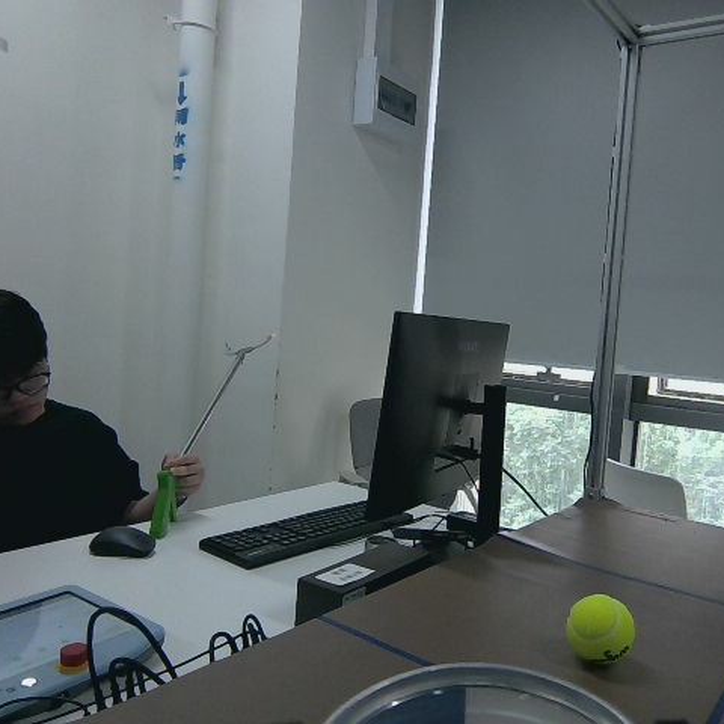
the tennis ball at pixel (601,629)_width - 6.8cm.
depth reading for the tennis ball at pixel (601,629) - 70.2cm.
